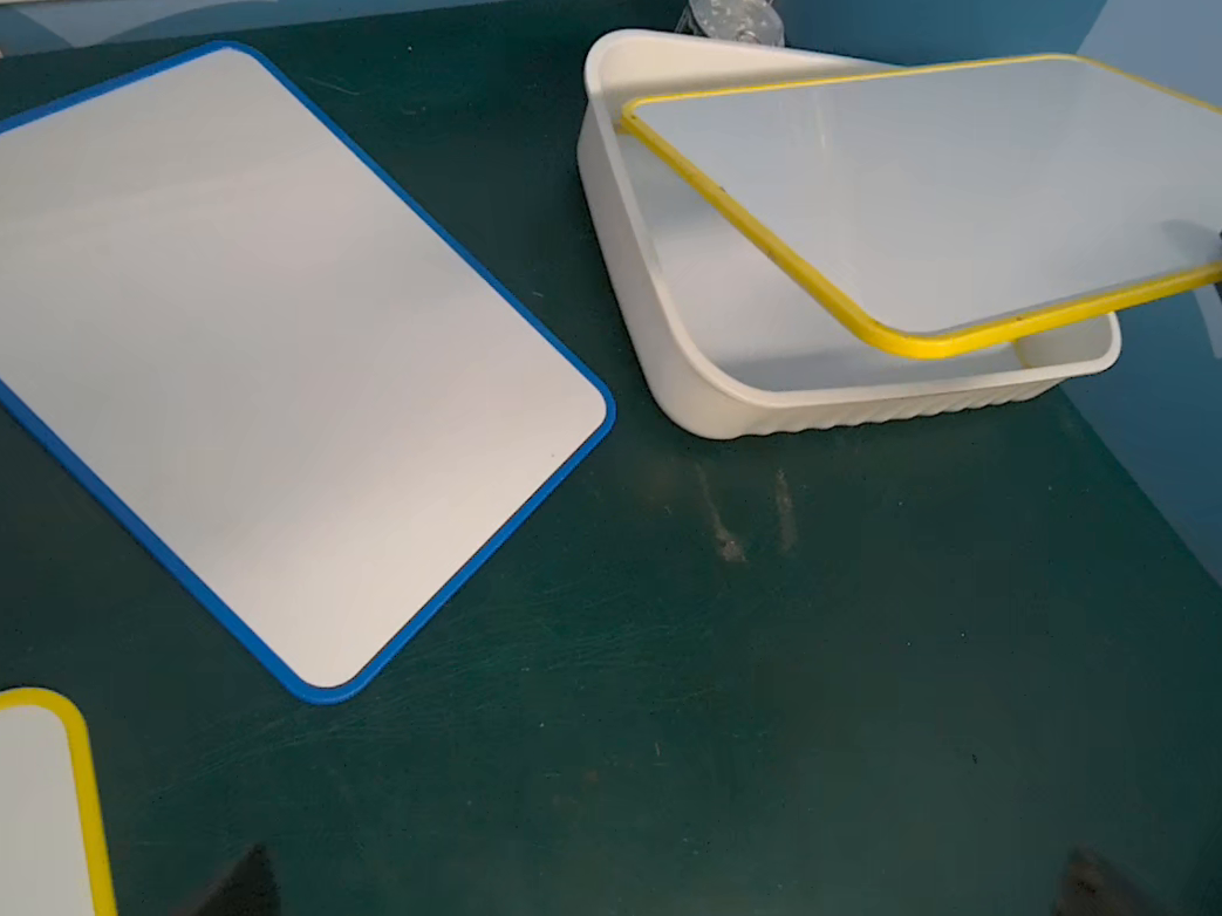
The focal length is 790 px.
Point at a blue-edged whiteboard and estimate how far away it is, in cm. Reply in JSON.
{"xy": [318, 409], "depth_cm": 36.4}
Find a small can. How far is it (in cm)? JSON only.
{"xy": [724, 14], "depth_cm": 52.7}
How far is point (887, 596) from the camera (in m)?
0.44
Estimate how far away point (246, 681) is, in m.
0.31
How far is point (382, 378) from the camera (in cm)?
38.1
